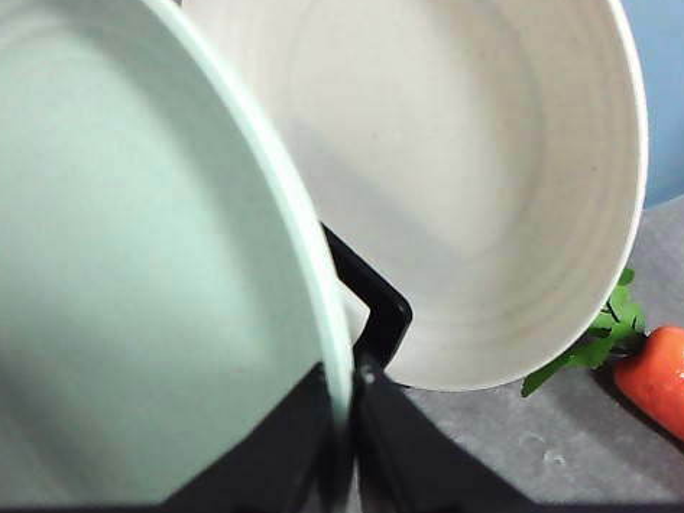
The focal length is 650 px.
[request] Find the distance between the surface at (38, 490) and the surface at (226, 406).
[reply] 8.5 centimetres
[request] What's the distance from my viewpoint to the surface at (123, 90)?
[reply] 15.0 centimetres
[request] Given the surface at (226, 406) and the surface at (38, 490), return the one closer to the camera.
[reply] the surface at (226, 406)
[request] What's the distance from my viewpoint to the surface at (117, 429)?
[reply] 17.8 centimetres
